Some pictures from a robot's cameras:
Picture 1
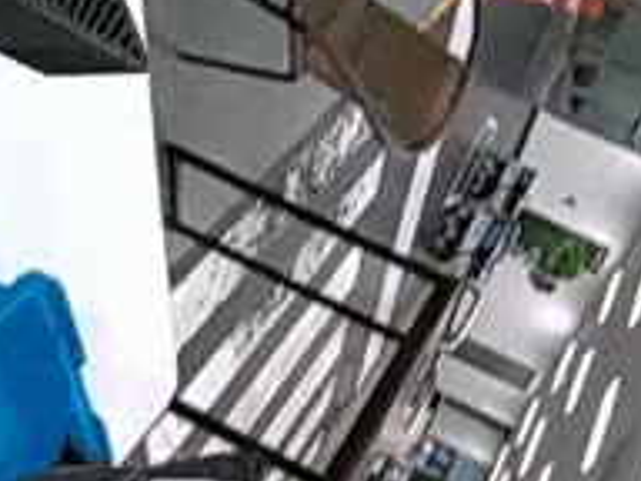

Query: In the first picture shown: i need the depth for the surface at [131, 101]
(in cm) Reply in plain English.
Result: Somewhere near 59 centimeters.
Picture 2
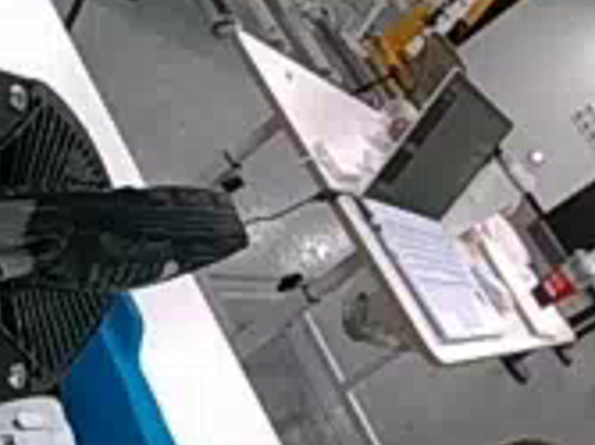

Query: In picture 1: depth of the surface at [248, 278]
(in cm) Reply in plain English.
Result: About 334 centimeters.
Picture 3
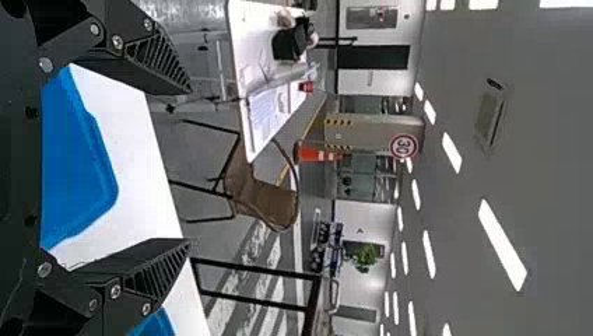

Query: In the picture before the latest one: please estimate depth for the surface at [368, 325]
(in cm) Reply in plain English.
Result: 150 centimeters or so.
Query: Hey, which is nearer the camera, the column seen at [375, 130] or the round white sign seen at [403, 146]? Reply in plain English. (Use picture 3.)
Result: It looks like the round white sign is nearer.
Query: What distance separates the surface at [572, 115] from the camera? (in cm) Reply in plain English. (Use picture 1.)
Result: 964 centimeters from the camera.
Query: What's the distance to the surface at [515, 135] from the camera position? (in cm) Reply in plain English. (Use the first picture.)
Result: Around 1012 centimeters.
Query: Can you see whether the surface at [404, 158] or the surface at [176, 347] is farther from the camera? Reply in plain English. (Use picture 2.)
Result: That's the surface at [404, 158].
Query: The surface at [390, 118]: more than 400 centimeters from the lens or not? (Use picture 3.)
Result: yes
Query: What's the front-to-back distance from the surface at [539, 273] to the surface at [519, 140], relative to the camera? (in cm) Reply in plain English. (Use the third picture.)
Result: The surface at [519, 140] sits 47 centimeters further back.
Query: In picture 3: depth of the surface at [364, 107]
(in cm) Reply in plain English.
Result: About 1011 centimeters from the camera.
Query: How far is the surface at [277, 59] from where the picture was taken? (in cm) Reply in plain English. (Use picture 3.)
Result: That's 148 centimeters.
